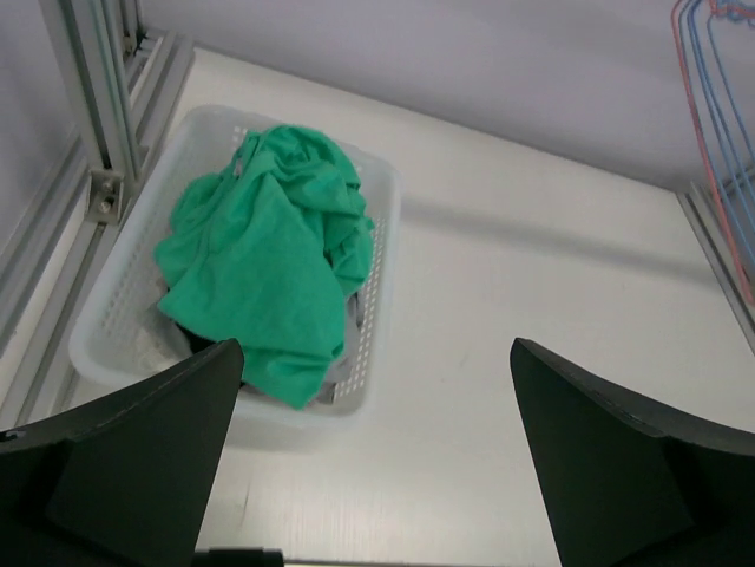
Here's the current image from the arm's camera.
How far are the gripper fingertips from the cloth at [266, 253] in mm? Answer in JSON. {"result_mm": 249}
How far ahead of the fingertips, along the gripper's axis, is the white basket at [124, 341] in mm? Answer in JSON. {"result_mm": 156}
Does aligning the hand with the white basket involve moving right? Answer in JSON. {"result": false}
